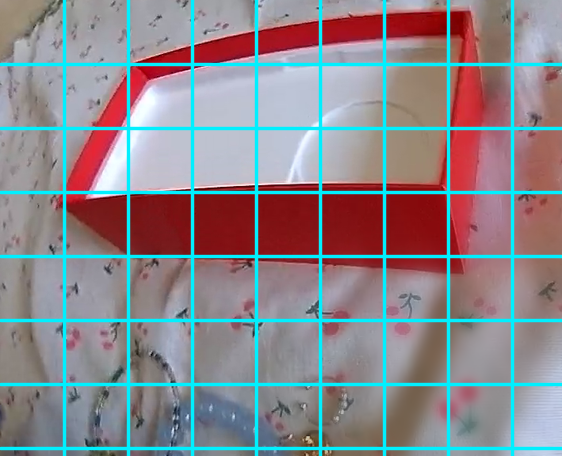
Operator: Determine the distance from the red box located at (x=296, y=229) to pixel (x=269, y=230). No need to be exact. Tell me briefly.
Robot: The distance is about 0.01 m.
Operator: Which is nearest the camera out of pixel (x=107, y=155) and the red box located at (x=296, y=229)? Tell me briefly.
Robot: That's the red box located at (x=296, y=229).
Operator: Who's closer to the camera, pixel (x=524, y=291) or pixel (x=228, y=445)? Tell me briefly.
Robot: Pixel (x=524, y=291), it seems.
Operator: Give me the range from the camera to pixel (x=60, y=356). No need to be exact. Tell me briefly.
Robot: That's 0.24 m.
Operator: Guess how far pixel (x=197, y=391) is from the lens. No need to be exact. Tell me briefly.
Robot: Around 0.20 m.
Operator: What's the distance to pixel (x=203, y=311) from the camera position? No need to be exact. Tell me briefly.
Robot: Maybe 0.21 m.
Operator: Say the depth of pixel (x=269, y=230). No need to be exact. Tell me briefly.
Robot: 0.19 m or so.
